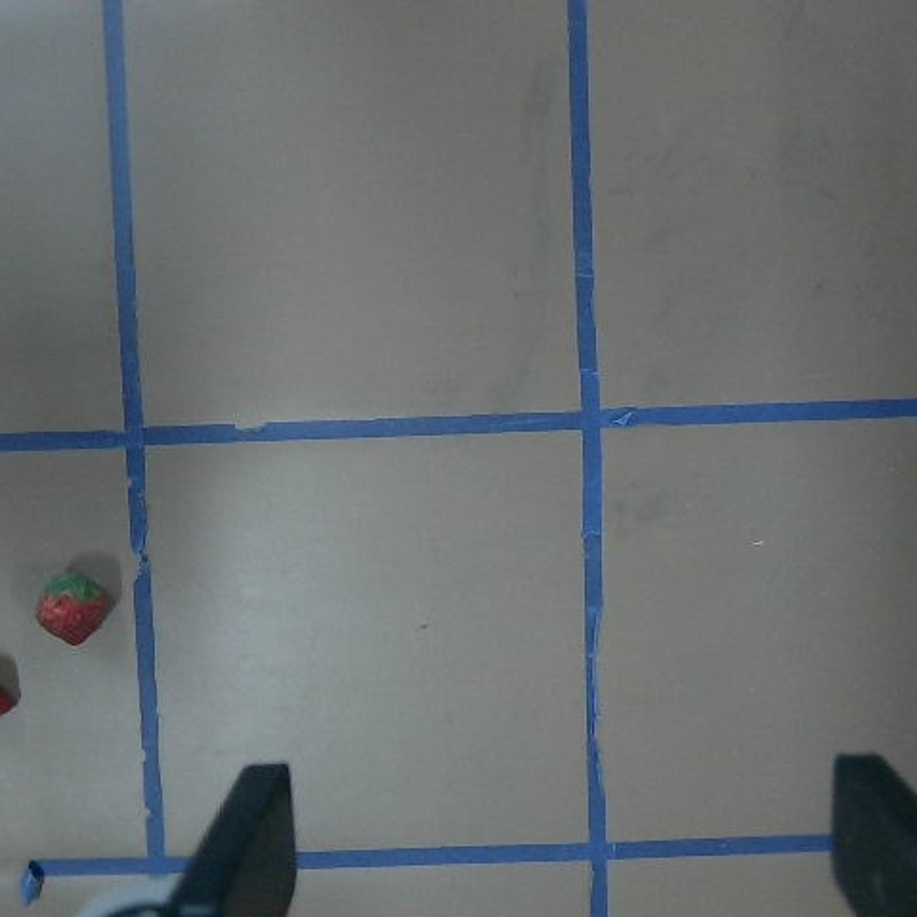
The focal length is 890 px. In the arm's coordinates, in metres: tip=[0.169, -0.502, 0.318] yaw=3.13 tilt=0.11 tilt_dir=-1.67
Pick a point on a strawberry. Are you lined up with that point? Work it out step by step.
Strawberry: pixel (73, 606)
Going straight down, the gripper lands at: (515, 570)
Offset right in the image ≈ -0.225 m
Offset up in the image ≈ -0.010 m
Image right, in the arm's axes = (cos(yaw), sin(yaw)) = (cos(3.13), sin(3.13)) = (-1.000, 0.012)
Image up, in the arm's axes = (-sin(yaw), cos(yaw)) = (-0.012, -1.000)
Move = offset right × image right + offset up × image up = -0.225 × (-1.000, 0.012) + (-0.010) × (-0.012, -1.000) = (0.225, 0.007) m
Target = tip + move = (0.169, -0.502) + (0.225, 0.007) = (0.394, -0.495) m
Length of the move = √(0.225² + 0.007²) = 0.225 m
Lined up (within 0.02 m)? 0.225 ≥ 0.02, so no
